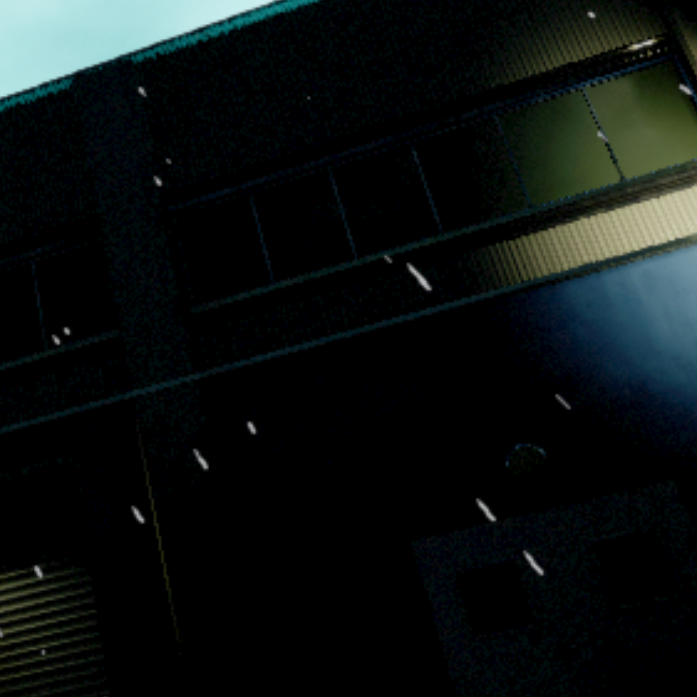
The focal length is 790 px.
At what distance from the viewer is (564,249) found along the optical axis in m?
10.4

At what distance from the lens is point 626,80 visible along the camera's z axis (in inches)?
426

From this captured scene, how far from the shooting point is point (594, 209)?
10.4 meters

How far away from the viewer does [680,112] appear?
10697mm

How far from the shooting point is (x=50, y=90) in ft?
37.0

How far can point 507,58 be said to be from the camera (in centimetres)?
1089

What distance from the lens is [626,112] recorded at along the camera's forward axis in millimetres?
10749
